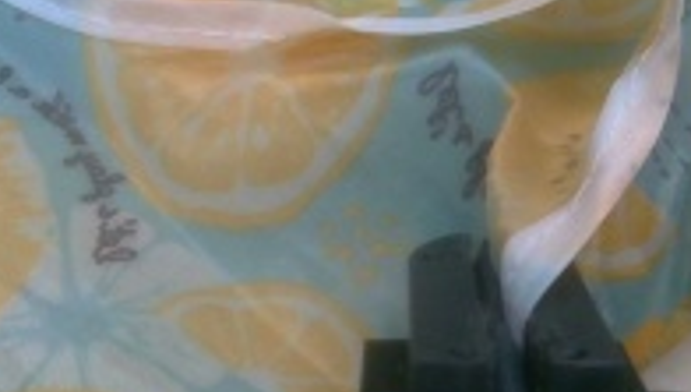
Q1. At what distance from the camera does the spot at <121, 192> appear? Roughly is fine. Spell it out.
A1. Five inches

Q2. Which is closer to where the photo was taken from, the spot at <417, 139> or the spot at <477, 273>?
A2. The spot at <477, 273>

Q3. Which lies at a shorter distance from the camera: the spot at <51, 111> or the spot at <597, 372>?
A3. The spot at <597, 372>

